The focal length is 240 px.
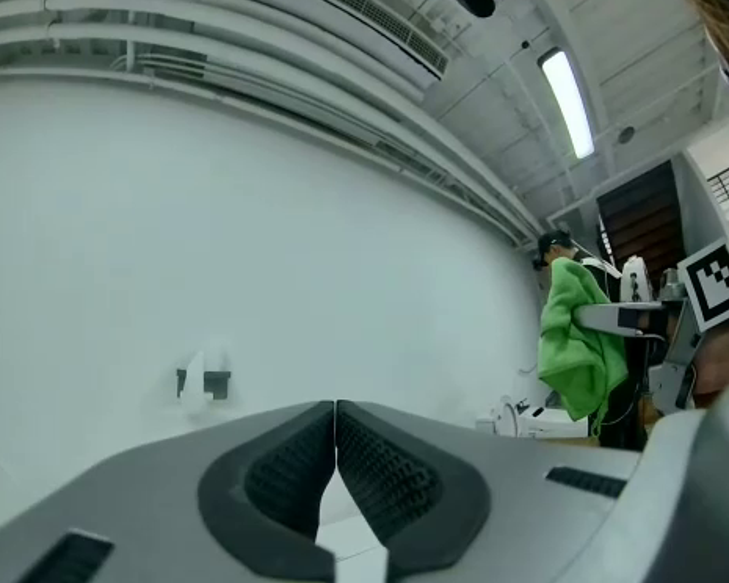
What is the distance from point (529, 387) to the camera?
8.163ft

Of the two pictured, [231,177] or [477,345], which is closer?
[231,177]

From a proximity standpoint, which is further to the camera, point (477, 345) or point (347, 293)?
point (477, 345)

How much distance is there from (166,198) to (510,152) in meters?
3.346

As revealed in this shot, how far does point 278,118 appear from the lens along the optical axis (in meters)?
1.365

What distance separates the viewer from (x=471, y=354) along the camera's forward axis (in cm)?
191.6

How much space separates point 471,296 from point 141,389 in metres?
2.466

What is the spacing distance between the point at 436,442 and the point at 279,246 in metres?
1.245

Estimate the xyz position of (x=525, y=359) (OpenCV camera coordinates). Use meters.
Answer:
(2.031, 0.849, 2.656)

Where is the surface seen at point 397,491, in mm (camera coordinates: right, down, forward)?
(13, 70, 69)

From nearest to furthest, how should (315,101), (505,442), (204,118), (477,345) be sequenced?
1. (505,442)
2. (204,118)
3. (315,101)
4. (477,345)

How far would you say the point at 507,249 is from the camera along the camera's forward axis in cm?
347.7

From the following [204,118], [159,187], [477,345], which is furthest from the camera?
[477,345]

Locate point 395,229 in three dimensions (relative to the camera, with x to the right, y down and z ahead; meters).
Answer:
(0.251, -0.488, 1.834)

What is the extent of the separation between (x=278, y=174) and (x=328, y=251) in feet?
1.957

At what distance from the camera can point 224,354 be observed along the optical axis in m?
0.871

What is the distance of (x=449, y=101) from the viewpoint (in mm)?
1843

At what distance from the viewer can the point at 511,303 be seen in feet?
9.426

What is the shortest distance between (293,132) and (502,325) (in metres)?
2.774

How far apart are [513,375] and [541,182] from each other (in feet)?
8.642

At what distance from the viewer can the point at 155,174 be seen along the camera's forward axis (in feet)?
2.860

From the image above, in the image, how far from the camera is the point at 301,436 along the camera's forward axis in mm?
81

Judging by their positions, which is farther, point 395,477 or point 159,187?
point 159,187
